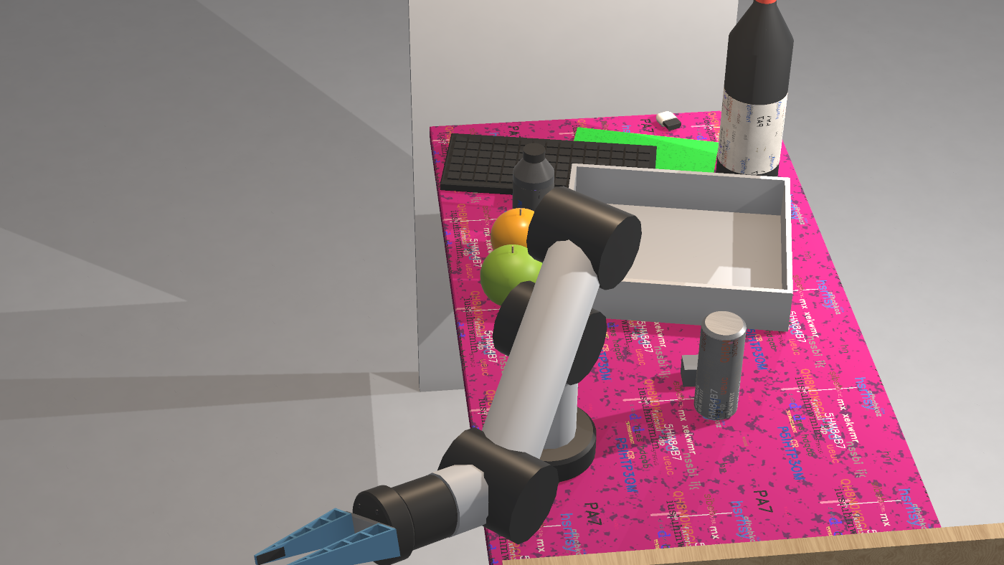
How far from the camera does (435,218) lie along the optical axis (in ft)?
10.53

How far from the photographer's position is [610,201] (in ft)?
8.47

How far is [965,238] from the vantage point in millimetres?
3843

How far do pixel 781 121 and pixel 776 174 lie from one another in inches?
3.63

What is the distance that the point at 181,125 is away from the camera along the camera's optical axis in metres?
4.16

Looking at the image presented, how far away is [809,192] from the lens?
3970 mm

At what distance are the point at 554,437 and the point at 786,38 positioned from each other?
0.69 m

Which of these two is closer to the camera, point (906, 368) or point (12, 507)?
point (12, 507)

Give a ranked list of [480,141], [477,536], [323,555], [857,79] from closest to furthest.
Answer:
[323,555] < [480,141] < [477,536] < [857,79]

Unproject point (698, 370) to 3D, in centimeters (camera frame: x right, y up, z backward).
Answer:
(23.5, -10.5, -221.6)

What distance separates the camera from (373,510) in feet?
5.95

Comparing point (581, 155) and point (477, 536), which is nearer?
point (581, 155)

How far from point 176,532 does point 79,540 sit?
0.536 feet

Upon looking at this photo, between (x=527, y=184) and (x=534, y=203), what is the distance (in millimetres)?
33

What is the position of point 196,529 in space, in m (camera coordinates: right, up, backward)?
(-0.525, -0.424, -3.169)

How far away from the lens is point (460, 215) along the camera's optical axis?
2572 millimetres

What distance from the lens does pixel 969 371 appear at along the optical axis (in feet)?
11.51
